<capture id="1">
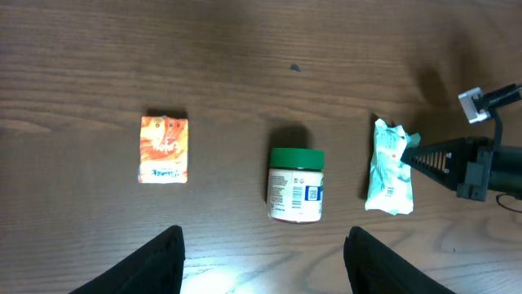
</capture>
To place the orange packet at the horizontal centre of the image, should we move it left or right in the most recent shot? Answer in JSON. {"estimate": "right"}
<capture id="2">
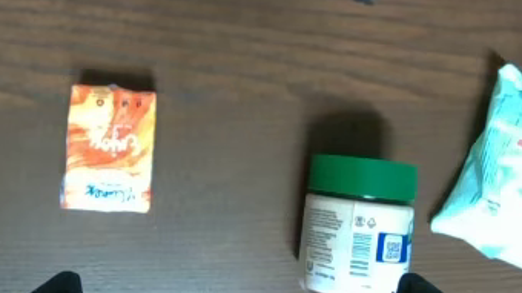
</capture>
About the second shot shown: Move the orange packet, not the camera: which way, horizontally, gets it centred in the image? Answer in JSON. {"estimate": "right"}
